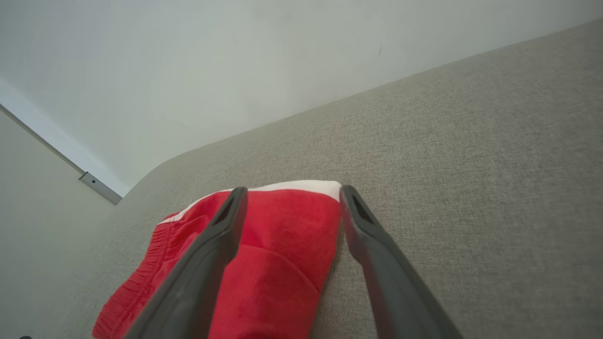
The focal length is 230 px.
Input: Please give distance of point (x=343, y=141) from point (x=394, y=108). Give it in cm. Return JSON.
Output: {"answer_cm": 5.8}
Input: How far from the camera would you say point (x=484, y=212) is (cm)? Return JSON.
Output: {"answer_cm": 11.6}
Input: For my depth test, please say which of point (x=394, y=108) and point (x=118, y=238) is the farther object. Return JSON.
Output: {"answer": "point (x=118, y=238)"}
